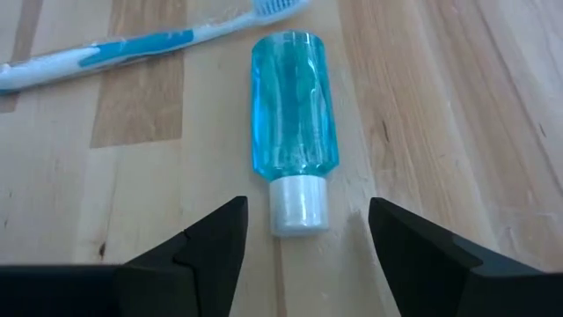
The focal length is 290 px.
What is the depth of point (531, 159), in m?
0.12
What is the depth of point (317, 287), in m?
0.11
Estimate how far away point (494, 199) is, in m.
0.12
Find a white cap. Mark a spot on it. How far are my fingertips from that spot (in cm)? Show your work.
Where the fingertips would meet: pixel (309, 208), depth ≈ 10.9 cm
White cap: pixel (299, 205), depth ≈ 10.3 cm
Forward = object depth − fingertip depth = 10.3 − 10.9 = -0.6 cm
Right of the fingertips ≈ -0.4 cm
Down from the fingertips ≈ -0.2 cm
Distance = √(forward² + right² + down²) = √((-0.6)² + (-0.4)² + (-0.2)²) = 0.7 cm
